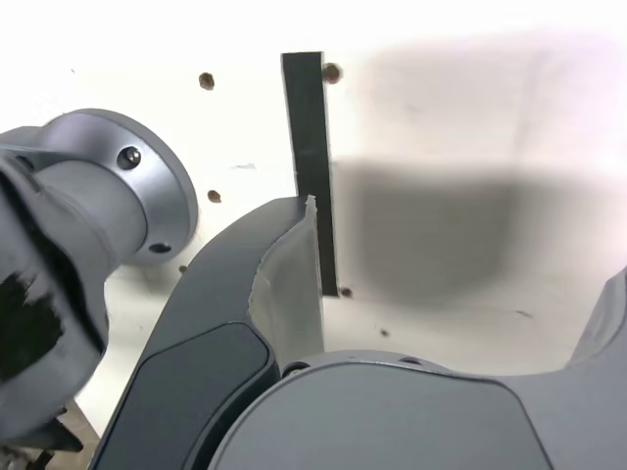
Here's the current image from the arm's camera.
camera range gap the spot at (94, 96) over the spot at (567, 155) = 35 mm.
point-to-point distance the spot at (94, 96)–the spot at (109, 73) = 18 mm.
depth at the spot at (493, 210) = 200 mm.
measured depth of the spot at (109, 73) = 203 mm.
the spot at (102, 174) z distance from camera = 209 mm.
3D distance between the spot at (102, 174) and the spot at (493, 210) = 212 mm.
